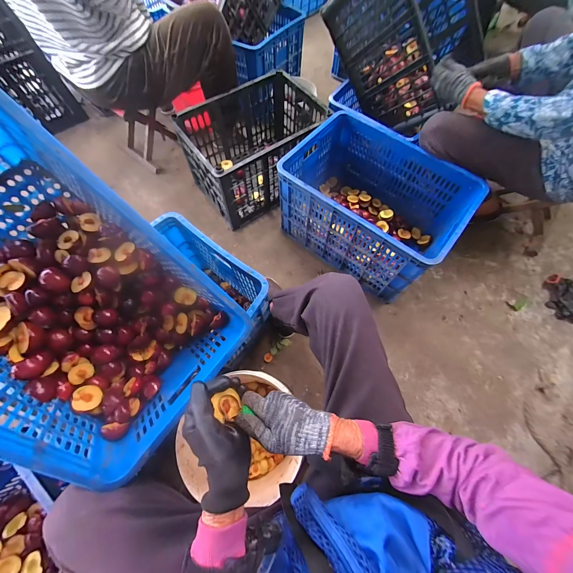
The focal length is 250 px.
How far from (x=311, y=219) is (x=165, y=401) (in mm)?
664

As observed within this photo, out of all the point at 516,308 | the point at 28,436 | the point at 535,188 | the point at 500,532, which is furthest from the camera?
the point at 516,308

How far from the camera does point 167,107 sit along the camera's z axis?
1.28m

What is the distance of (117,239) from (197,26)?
0.77 meters

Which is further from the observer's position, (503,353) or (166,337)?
(503,353)

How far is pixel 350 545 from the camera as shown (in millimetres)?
294

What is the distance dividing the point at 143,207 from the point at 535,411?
1559 mm

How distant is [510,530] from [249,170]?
3.080ft

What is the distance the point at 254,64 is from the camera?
1075 mm

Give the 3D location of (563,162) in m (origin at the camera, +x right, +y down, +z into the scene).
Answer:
(0.781, -0.349, 0.716)

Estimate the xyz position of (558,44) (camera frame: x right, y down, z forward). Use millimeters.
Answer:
(784, -698, 732)

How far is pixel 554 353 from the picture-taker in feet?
2.75

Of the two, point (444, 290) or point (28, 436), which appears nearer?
point (28, 436)

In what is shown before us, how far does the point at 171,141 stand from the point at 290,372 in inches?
46.00

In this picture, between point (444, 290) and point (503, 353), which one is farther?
point (444, 290)

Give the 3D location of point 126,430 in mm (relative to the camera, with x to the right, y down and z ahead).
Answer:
(-322, 290, 510)

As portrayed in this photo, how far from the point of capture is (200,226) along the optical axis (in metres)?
1.07

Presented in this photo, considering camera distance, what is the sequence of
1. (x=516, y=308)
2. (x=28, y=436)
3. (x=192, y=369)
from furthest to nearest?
1. (x=516, y=308)
2. (x=192, y=369)
3. (x=28, y=436)

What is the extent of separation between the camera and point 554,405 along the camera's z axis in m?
0.76

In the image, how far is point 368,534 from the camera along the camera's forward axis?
0.972ft

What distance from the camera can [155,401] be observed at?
534 mm

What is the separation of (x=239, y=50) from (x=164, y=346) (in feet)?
3.80

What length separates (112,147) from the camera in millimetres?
1181
